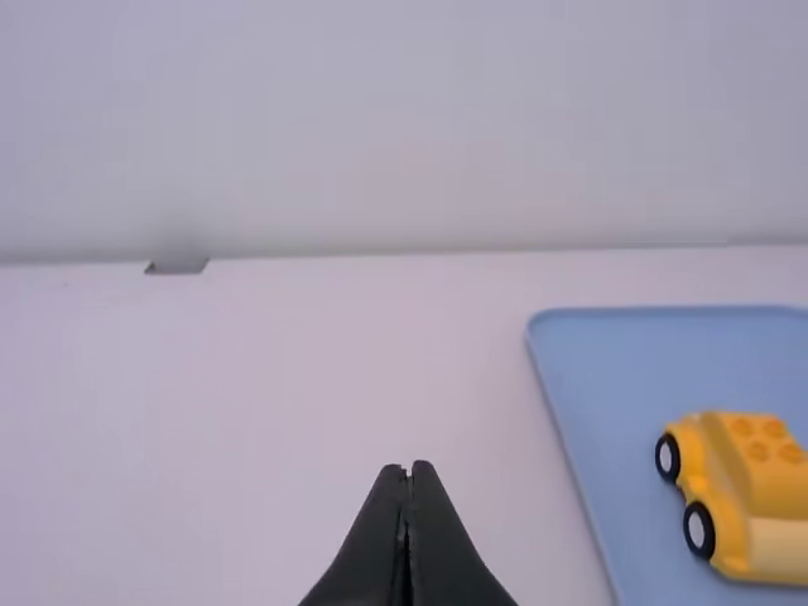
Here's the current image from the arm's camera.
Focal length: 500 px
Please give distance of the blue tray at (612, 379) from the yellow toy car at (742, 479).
13.6 cm.
